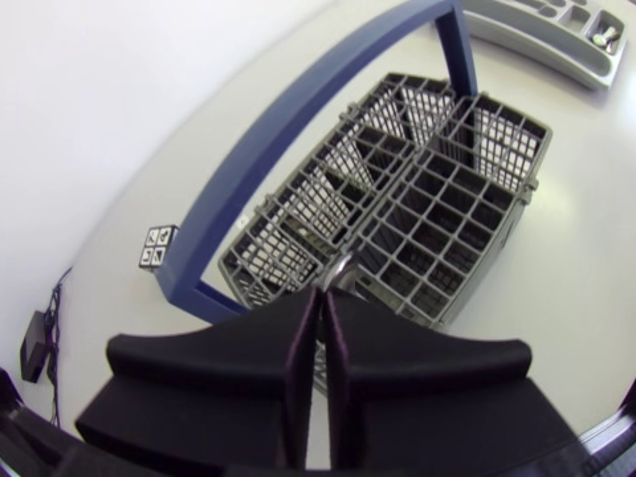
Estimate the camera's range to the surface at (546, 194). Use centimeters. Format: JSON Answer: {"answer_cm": 23.8}
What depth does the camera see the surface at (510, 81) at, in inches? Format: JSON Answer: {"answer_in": 11.9}
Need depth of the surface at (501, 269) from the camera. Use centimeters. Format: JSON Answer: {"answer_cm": 23.6}
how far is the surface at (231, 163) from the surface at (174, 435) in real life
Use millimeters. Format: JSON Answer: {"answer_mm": 86}
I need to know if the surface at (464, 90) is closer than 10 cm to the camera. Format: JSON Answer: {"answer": false}
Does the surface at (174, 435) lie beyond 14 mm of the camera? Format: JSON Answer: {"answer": true}
